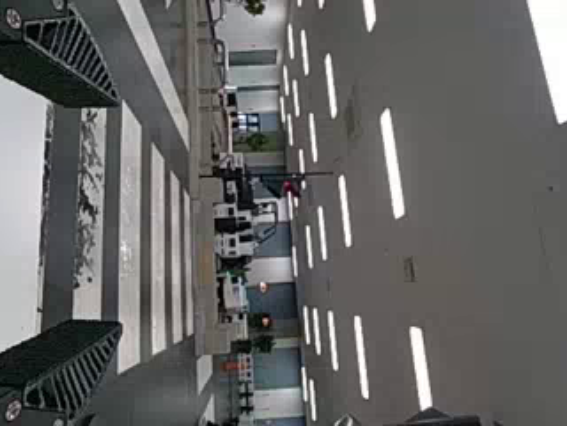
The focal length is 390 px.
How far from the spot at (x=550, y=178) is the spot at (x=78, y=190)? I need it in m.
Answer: 2.73
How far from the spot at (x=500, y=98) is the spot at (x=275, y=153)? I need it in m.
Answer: 10.94
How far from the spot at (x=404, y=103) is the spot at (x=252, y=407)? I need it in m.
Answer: 12.21
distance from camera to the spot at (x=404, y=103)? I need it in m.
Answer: 4.07
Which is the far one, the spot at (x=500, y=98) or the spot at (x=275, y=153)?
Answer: spot at (x=275, y=153)
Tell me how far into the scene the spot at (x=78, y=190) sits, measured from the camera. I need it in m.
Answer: 2.33
